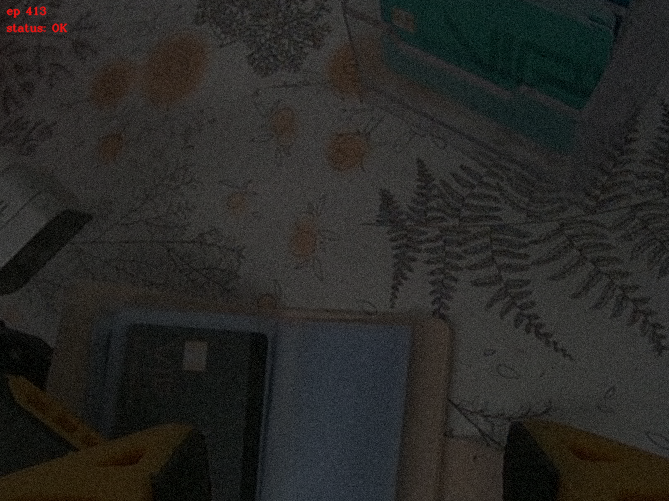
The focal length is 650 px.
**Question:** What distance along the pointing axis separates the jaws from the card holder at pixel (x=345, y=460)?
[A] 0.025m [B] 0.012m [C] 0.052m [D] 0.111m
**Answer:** D

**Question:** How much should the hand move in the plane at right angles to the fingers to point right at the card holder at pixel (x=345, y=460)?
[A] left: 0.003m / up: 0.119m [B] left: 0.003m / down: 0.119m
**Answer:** B

